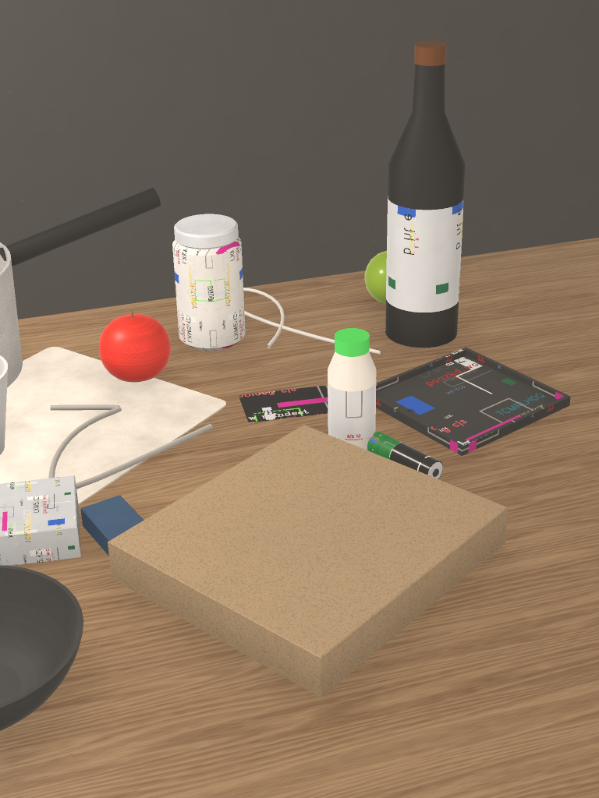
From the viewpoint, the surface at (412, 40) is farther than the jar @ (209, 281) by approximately 43 centimeters.
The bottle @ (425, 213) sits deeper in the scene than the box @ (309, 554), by 31 centimeters.
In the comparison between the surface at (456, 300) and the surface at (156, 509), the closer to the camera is the surface at (156, 509).
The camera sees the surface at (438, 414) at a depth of 113 centimeters.
